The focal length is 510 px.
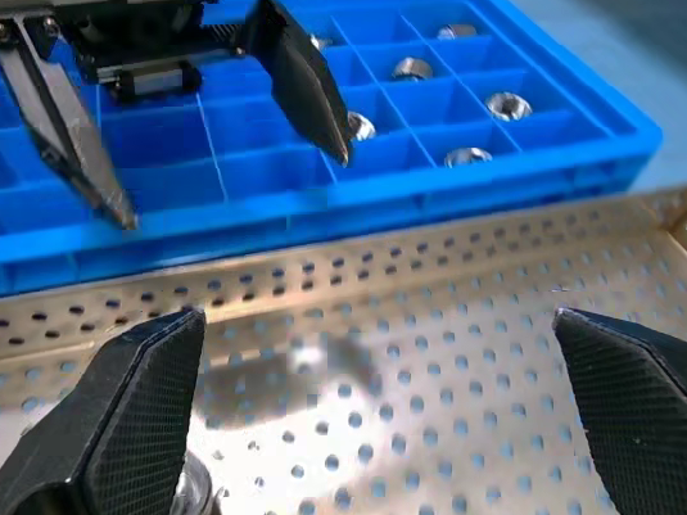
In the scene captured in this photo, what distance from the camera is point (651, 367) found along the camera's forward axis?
74 mm

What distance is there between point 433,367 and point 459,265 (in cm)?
6.3

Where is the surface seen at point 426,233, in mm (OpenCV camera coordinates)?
(40, -12, 245)

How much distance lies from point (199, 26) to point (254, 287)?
4.42 inches

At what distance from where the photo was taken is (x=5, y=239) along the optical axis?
0.188 m

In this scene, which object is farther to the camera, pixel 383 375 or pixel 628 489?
pixel 383 375

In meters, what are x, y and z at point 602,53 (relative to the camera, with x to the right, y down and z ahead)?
(0.235, -0.185, 0.466)

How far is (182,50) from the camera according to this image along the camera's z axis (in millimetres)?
192

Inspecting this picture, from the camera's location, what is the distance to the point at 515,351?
24.7 cm

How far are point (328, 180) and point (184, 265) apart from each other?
0.298ft

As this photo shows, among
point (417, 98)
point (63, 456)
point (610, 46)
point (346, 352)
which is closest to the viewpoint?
point (63, 456)

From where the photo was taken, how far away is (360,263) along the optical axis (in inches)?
9.70

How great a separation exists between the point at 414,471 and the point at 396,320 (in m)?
0.074

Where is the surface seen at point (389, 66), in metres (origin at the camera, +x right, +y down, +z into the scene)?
(0.033, -0.137, 0.364)

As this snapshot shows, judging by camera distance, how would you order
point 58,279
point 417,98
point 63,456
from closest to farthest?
point 63,456 < point 58,279 < point 417,98

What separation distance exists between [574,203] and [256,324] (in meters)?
0.177

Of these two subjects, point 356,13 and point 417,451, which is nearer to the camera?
point 417,451

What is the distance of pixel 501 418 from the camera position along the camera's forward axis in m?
0.222

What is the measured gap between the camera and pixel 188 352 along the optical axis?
9.0cm

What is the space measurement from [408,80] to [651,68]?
0.258 meters

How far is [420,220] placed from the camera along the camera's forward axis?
25.1cm

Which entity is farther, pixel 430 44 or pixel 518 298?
pixel 430 44

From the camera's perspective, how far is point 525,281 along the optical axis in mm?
274
